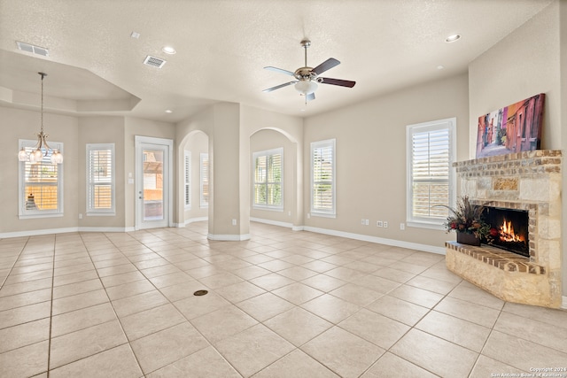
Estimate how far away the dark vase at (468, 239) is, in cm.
370.1
